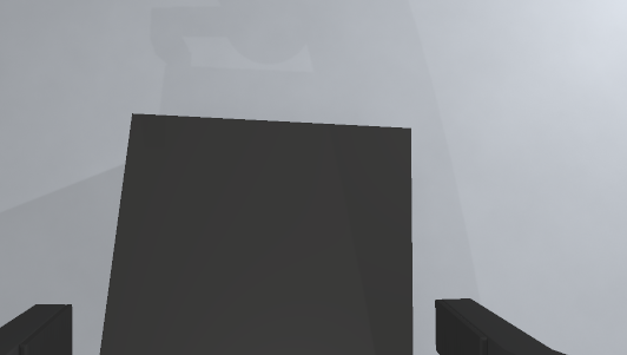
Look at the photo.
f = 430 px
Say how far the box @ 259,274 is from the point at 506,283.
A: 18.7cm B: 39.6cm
A

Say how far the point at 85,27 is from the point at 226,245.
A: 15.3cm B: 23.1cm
B

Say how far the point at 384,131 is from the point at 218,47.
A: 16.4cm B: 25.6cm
A

